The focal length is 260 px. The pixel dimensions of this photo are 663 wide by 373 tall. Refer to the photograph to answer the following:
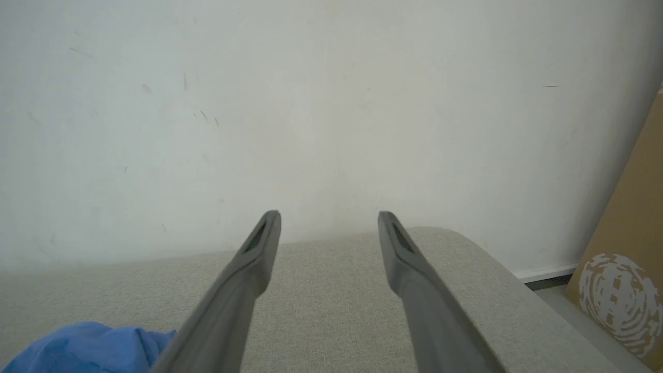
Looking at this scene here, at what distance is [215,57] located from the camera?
1.285ft

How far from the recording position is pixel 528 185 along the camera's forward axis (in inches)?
21.77

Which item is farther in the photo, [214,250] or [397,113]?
[214,250]

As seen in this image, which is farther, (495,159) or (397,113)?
(495,159)

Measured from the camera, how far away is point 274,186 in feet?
1.63

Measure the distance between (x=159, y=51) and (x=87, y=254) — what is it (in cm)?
43.9

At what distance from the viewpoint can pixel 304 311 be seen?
287 mm

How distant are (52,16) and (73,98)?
0.12 m

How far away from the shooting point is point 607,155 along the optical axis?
0.54m

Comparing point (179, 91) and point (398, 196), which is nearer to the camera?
point (179, 91)

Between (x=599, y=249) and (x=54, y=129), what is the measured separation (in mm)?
1130

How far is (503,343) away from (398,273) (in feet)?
0.84

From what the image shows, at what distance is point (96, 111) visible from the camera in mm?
403

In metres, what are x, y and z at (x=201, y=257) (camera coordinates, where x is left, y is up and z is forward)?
(0.204, -0.115, 0.406)

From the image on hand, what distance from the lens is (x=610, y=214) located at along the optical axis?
533mm

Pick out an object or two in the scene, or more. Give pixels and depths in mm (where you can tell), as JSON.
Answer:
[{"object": "brown cardboard box", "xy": [627, 290]}, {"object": "blue garment", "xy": [87, 347], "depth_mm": 201}]

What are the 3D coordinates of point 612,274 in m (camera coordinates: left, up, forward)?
(-0.644, -0.203, 0.542)

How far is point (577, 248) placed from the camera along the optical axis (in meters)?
0.66
